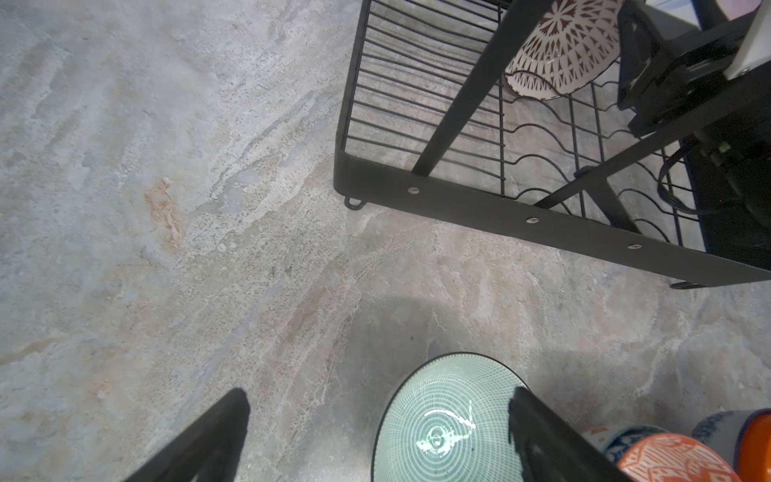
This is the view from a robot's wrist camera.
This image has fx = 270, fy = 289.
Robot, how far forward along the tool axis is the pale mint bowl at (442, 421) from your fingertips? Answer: Approximately 0.063 m
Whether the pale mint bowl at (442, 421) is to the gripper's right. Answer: Yep
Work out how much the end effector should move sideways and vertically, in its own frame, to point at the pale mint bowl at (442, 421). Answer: Right: 0.048 m / down: 0.111 m
